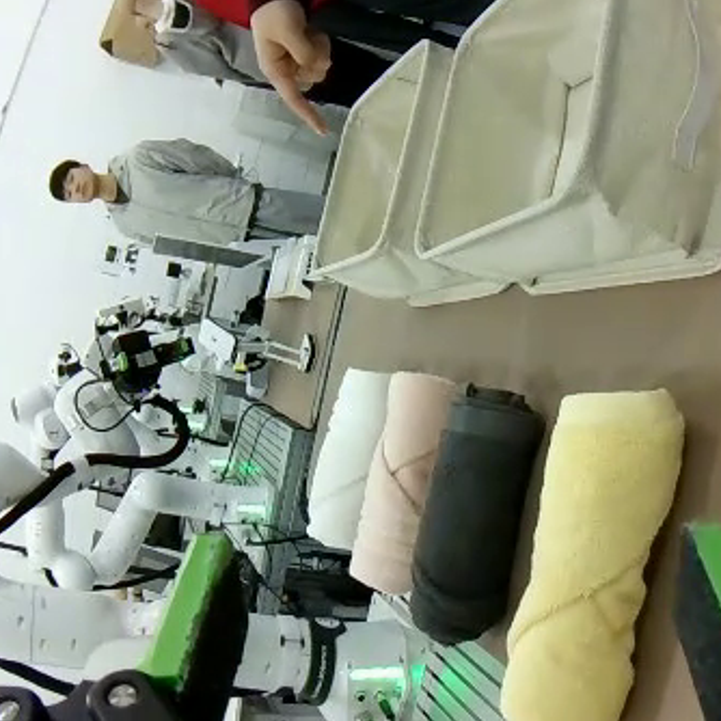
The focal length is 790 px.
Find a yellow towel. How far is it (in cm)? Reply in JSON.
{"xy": [596, 555], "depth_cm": 43.8}
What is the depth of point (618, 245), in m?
0.472
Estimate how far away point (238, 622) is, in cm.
13.1
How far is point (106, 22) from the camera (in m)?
3.963
